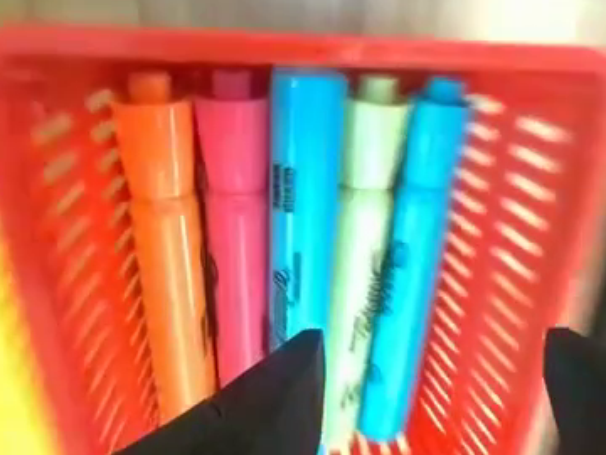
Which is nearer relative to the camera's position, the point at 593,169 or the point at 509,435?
the point at 593,169

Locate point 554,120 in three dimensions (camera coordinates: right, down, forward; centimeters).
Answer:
(5.6, -2.4, 11.6)

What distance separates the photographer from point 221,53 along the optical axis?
9.2 centimetres

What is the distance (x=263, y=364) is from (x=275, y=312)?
67 mm

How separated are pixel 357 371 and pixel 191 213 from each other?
0.227ft

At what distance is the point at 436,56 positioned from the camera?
0.10 m

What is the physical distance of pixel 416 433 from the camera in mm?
184

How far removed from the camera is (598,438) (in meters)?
0.08

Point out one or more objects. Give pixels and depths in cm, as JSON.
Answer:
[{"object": "red basket", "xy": [581, 214], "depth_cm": 11.1}]

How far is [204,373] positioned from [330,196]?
0.208 ft

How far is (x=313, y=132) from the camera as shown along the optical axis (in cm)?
13.2

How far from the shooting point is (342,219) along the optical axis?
5.85 inches

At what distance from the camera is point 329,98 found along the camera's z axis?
0.13 meters

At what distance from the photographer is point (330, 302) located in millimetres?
156

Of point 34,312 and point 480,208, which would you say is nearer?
point 34,312

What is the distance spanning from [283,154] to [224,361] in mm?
64

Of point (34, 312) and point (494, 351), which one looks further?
point (494, 351)

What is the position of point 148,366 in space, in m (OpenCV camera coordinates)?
(-0.043, 0.039, 0.159)
